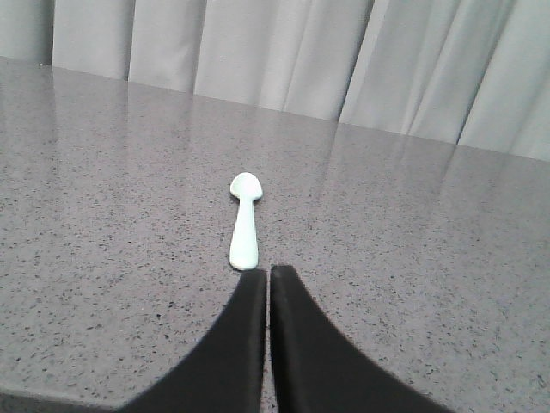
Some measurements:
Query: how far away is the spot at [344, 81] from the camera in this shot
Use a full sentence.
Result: From the lens, the spot at [344, 81] is about 770 mm away.
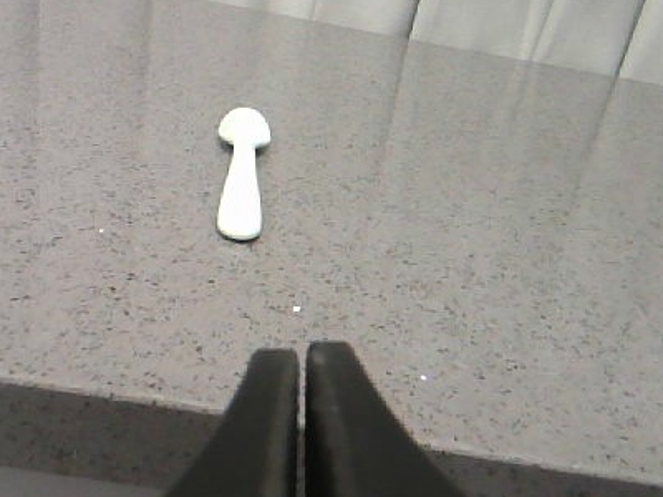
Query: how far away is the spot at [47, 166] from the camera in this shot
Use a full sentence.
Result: From the lens, the spot at [47, 166] is about 421 mm away.
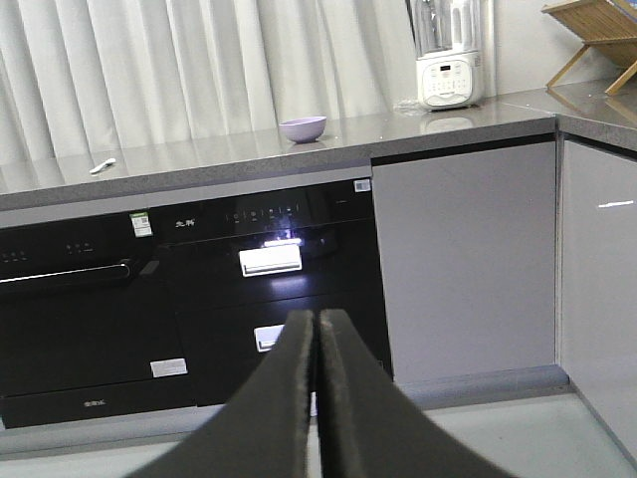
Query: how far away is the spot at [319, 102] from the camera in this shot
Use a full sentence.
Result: From the lens, the spot at [319, 102] is about 1810 mm away.
